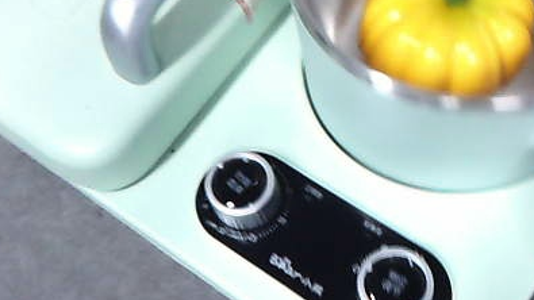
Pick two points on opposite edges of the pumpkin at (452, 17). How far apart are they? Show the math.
Actual size ~ 7.2 cm
Opposite edges: (366, 2), (531, 32)
Size in the image = sqrt((531 - 366)**2 + (32 - 2)**2) = 168 px
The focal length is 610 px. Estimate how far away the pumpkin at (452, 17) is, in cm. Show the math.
Distance = focal length * actual size / size in the image = 610 * 7.2 / 168 = 26.1 cm
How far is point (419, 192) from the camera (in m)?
0.292
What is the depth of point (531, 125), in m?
0.223
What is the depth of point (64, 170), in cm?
29.6
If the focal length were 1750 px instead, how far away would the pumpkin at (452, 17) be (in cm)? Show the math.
Distance = focal length * actual size / size in the image = 1750 * 7.2 / 168 = 75.0 cm
